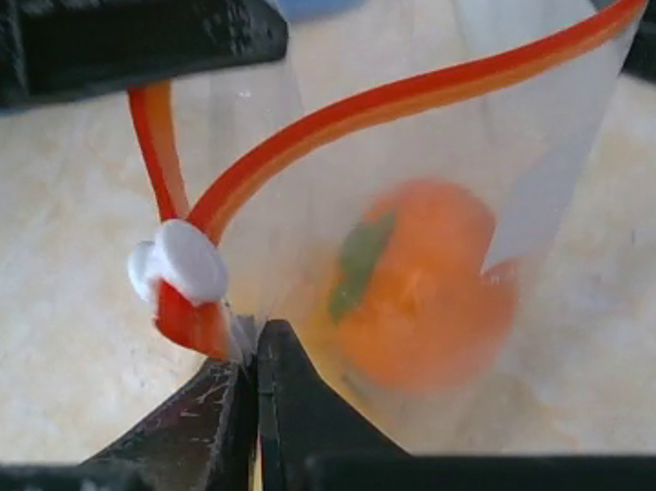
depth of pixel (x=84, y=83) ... 0.176 m
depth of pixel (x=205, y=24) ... 0.189 m
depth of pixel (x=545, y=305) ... 0.379 m
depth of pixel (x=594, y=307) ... 0.375 m
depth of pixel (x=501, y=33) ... 0.451 m
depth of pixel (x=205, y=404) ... 0.096 m
